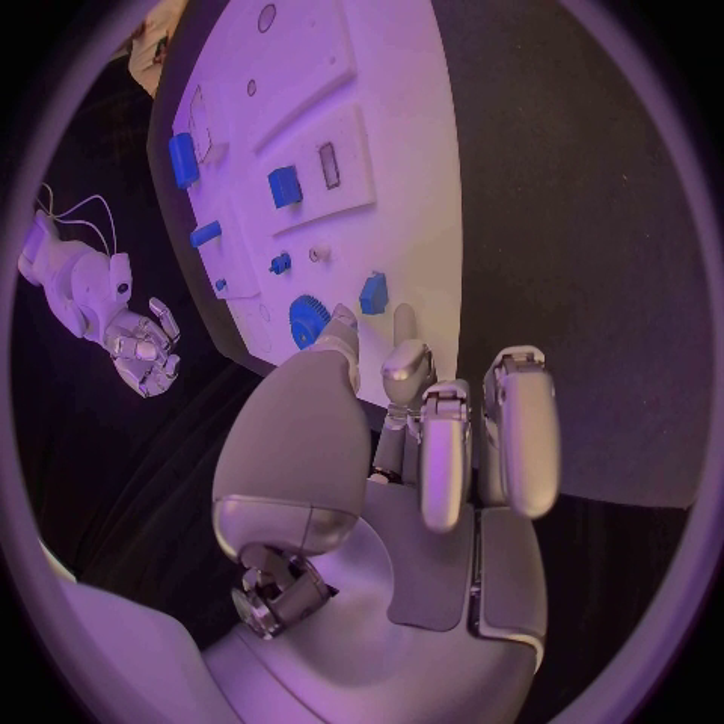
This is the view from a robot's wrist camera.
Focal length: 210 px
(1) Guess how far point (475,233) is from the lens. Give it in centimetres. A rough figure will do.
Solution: 10
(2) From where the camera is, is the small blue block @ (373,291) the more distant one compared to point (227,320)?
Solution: no
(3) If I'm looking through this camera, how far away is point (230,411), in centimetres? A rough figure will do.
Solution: 79
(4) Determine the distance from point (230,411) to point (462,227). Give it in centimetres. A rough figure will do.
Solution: 98
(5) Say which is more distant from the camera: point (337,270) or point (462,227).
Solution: point (337,270)
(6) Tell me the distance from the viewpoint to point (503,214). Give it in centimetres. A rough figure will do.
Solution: 9
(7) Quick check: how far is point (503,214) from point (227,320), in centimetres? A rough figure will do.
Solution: 50
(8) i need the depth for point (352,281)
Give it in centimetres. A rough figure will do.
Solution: 17
